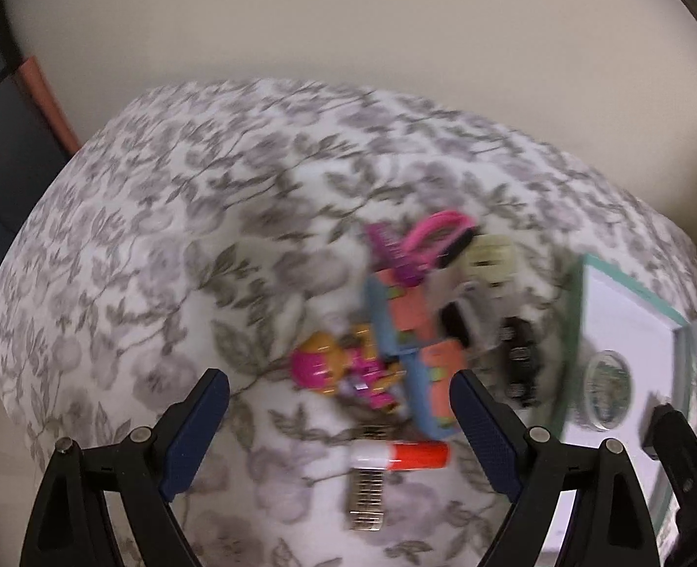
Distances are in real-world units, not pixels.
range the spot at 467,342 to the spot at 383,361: 63 millimetres
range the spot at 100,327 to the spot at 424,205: 363 millimetres
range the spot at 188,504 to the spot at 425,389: 208 millimetres
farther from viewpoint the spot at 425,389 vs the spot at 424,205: the spot at 424,205
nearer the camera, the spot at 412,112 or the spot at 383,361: the spot at 383,361
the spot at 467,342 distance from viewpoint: 206 millimetres
